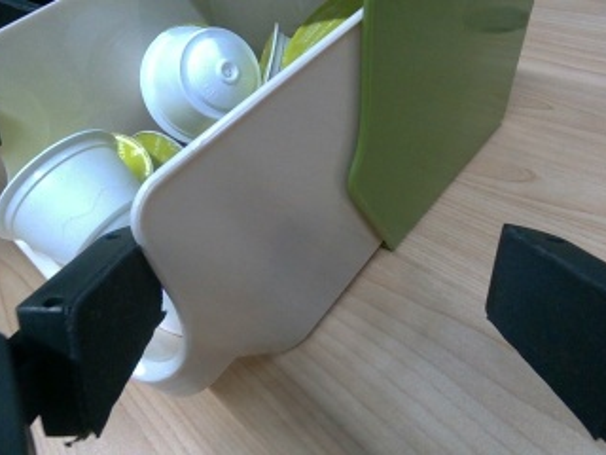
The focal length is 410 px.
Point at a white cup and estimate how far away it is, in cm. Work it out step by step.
Position in the image: (65, 201)
Endpoints: (4, 238), (121, 165)
Span in the image = √((121 - 4)² + (238 - 165)²) = 138 px
Physical span ≈ 5.4 cm
Distance from the camera = focal length × physical span / span in the image = 410 × 5.4 / 138 = 16.0 cm
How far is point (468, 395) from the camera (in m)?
0.149
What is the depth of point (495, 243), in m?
0.189
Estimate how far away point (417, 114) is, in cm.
15.0
